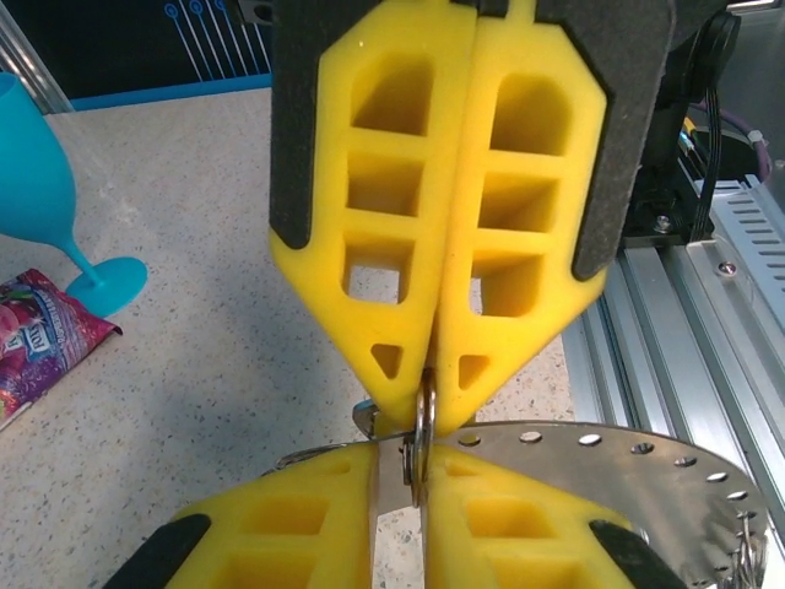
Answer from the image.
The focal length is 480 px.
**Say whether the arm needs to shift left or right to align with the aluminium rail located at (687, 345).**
From what I can see, right.

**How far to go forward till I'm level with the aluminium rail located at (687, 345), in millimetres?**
175 mm forward.

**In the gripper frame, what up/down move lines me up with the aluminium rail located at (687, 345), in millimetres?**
Go 84 mm down.

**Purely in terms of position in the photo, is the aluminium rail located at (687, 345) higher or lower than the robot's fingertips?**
The aluminium rail located at (687, 345) is higher in the photo.

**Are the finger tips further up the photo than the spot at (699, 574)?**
Yes.

